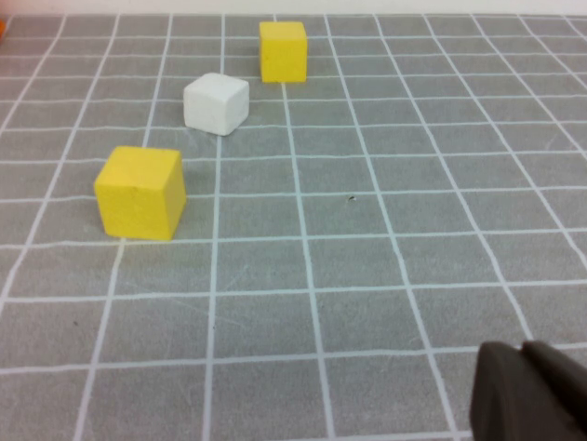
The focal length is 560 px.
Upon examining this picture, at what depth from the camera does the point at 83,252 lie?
0.269 metres

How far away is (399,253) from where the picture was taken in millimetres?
282

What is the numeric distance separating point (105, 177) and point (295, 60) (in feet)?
0.594

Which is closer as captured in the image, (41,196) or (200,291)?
(200,291)

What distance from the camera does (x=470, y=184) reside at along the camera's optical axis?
327mm

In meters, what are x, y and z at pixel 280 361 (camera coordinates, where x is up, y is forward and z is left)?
(-0.058, 0.231, 0.005)

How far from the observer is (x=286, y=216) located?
0.976 feet

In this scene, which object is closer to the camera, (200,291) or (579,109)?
(200,291)

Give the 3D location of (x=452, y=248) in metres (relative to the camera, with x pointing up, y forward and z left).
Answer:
(-0.014, 0.287, -0.081)

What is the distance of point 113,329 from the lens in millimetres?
237

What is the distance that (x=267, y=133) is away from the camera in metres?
0.353

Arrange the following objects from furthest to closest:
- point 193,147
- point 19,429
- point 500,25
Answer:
point 500,25
point 193,147
point 19,429

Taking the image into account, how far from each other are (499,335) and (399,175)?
115 millimetres

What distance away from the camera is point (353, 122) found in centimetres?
36.9

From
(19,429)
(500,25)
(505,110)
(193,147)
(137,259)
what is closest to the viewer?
(19,429)

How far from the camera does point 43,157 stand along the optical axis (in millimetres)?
321

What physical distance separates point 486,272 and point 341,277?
7.2cm

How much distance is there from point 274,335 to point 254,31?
0.298 meters

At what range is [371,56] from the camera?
436 millimetres

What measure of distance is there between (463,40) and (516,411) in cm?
42.7

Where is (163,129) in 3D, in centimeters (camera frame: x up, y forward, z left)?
(5.7, 35.0, 8.1)

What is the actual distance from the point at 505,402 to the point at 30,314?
21.1cm

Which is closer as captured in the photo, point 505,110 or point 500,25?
point 505,110
